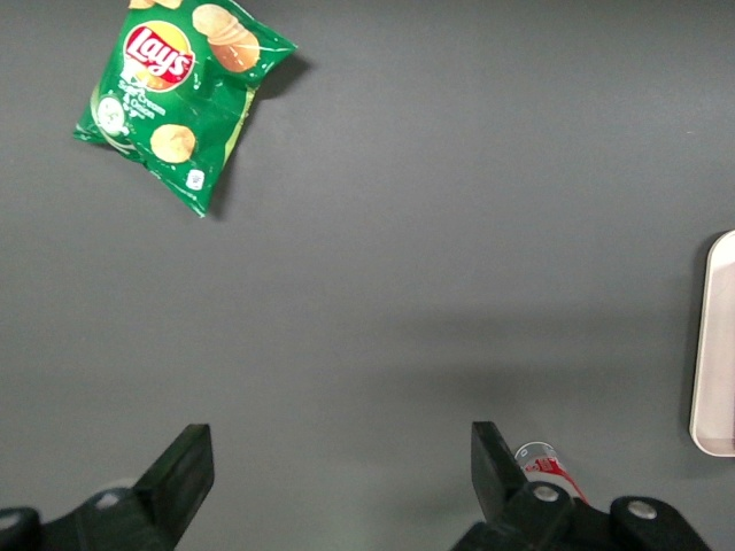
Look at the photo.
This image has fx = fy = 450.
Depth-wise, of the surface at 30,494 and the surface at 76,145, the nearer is the surface at 76,145.
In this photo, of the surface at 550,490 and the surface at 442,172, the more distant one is the surface at 442,172.
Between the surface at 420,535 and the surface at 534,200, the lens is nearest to the surface at 534,200.
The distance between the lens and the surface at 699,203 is 48 cm.
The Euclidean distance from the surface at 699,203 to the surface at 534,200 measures 18 cm.
